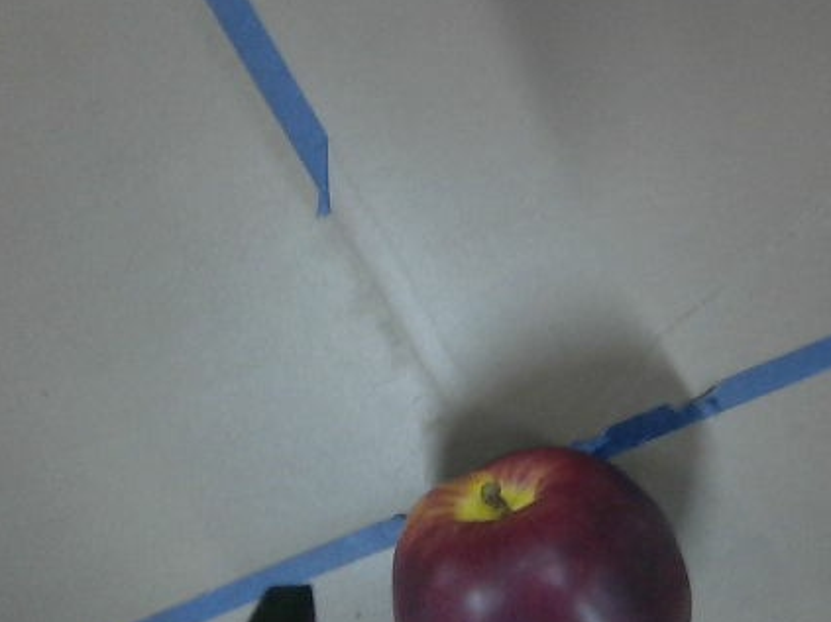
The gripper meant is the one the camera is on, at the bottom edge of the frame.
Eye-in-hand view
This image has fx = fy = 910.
From the fingertips, the distance to the red apple at (541, 573) comes to 4.7 cm.
